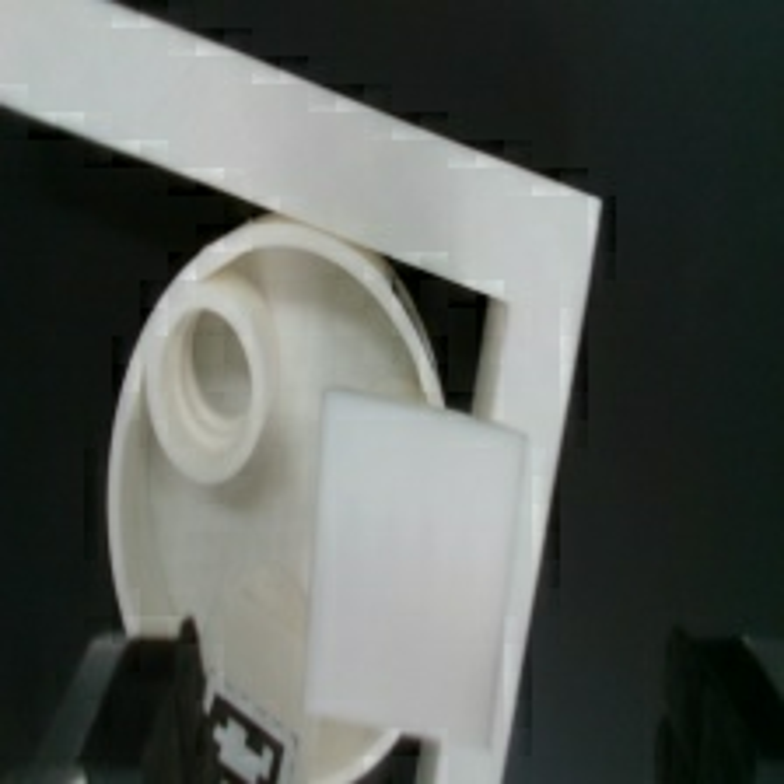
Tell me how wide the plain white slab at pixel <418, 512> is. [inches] 1.3
